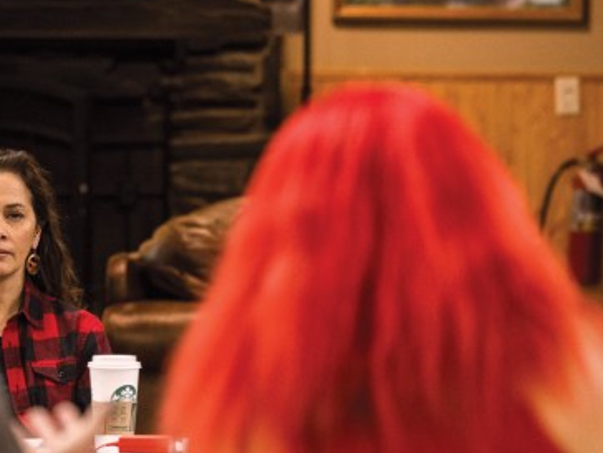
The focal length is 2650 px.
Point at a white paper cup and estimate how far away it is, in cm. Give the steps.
Position in the image: (115, 390)
Opposite edges: (111, 355), (120, 433)
Size in the image = sqrt((120 - 111)**2 + (433 - 355)**2) = 79 px
True size ~ 13.2 cm
Distance from the camera = focal length * true size / size in the image = 2650 * 13.2 / 79 = 442.8 cm
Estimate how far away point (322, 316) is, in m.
2.530
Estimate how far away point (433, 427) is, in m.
2.511
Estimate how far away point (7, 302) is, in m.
4.976
